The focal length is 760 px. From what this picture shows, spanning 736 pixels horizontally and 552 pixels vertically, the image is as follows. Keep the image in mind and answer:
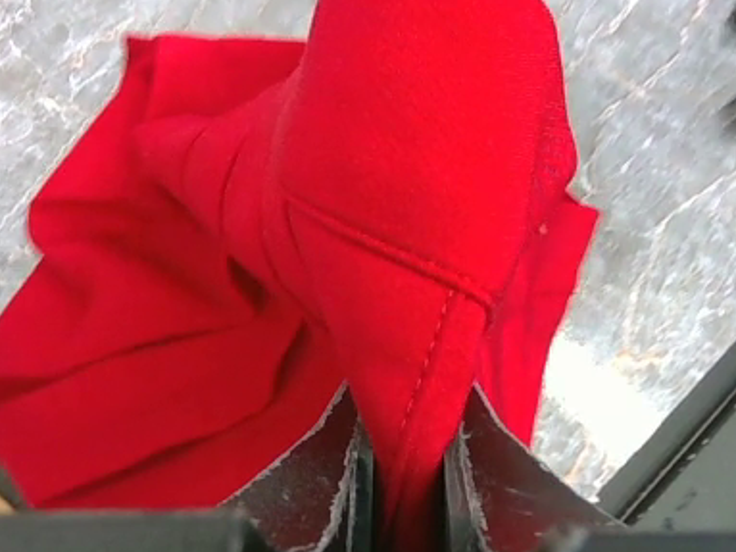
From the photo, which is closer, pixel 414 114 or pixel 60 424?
pixel 414 114

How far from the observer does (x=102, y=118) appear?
426mm

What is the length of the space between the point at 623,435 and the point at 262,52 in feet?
0.957

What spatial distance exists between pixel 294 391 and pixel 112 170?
154mm

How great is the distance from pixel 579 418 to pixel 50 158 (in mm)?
328

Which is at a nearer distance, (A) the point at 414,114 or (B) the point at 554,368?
(A) the point at 414,114

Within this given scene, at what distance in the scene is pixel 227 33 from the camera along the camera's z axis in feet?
1.480

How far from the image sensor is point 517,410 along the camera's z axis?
0.384m

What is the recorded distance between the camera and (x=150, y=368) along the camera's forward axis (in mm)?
377

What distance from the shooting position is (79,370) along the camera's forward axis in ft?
1.250

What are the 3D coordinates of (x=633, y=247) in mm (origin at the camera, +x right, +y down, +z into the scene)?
(150, -16, 416)

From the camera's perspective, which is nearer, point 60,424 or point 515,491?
point 515,491

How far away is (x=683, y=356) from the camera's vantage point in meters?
0.402

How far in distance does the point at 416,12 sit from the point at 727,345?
1.200 ft

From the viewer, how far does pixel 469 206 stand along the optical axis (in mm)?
101

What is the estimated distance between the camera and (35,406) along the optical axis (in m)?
0.377

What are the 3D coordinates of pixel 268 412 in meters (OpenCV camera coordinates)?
(-0.048, 0.066, 0.365)

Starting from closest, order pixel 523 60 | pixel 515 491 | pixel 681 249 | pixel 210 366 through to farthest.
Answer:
pixel 515 491
pixel 523 60
pixel 210 366
pixel 681 249

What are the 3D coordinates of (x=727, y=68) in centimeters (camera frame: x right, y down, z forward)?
(21.6, -12.5, 43.7)

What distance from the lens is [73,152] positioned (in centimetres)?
41.9

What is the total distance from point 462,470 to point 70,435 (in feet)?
1.069

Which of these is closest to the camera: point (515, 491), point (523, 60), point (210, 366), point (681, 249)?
point (515, 491)

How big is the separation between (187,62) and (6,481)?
0.801 ft
